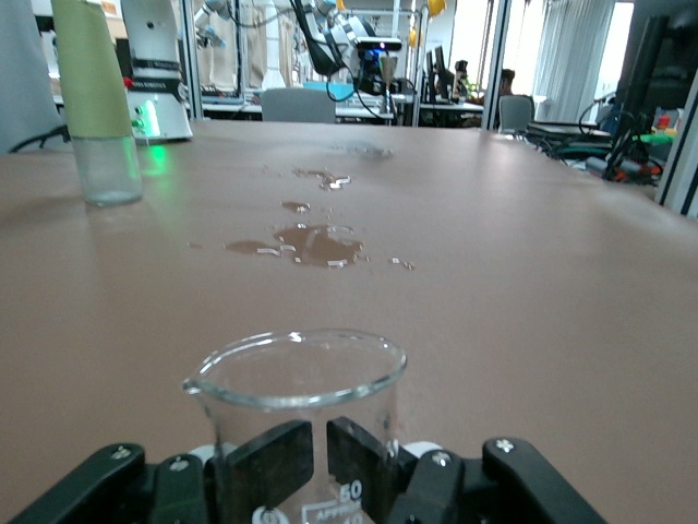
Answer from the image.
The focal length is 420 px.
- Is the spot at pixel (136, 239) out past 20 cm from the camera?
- yep
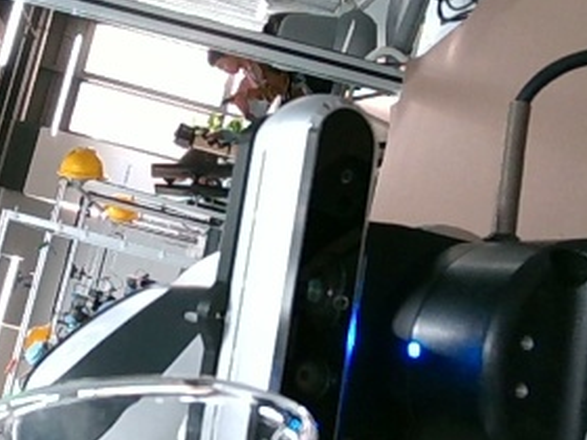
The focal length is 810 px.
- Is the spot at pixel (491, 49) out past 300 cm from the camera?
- nope
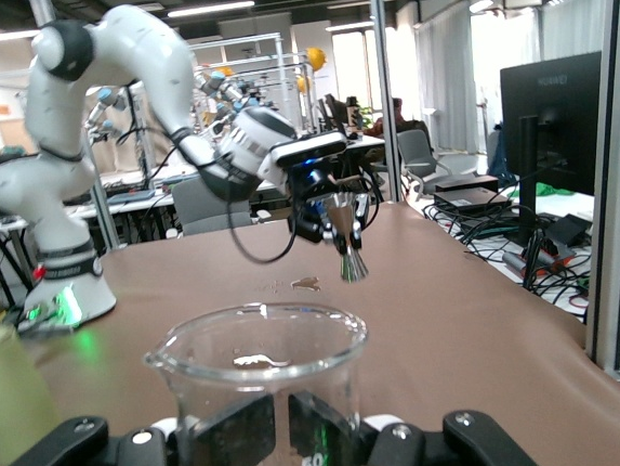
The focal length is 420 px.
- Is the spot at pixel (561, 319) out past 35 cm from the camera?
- yep
